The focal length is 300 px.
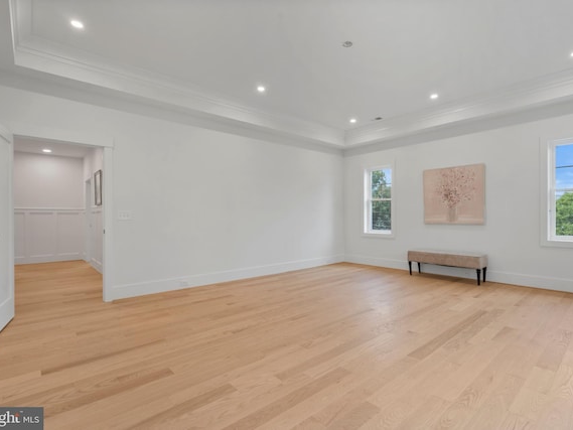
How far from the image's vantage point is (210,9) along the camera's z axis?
2850 millimetres

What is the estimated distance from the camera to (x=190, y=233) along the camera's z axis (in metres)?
4.87

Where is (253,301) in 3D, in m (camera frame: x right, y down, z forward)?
(-0.43, 1.15, 4.03)

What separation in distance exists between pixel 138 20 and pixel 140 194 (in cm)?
222

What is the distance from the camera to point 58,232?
7869 millimetres

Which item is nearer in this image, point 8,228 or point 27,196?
point 8,228

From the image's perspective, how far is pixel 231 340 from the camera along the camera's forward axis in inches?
109

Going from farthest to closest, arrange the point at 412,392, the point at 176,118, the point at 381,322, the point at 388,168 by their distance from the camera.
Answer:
1. the point at 388,168
2. the point at 176,118
3. the point at 381,322
4. the point at 412,392

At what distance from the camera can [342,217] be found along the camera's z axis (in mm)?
7423

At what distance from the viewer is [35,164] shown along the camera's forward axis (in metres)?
7.69

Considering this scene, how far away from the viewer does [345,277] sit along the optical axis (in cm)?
552

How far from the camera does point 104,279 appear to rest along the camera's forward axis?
4.08 meters

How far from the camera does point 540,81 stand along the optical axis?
4208mm

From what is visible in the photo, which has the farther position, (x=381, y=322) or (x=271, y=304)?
(x=271, y=304)

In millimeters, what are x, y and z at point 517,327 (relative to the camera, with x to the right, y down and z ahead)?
(2316, 1133, 2972)

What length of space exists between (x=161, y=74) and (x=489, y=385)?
481cm

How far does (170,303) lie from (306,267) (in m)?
3.19

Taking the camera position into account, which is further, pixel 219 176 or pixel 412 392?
pixel 219 176

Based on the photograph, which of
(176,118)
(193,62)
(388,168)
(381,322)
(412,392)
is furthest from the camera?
(388,168)

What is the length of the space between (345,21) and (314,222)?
4285mm

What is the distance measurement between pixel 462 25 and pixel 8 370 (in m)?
4.94

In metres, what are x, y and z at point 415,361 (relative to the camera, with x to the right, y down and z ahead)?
(1.00, 1.13, 2.33)

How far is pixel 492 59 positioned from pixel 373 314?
345 centimetres
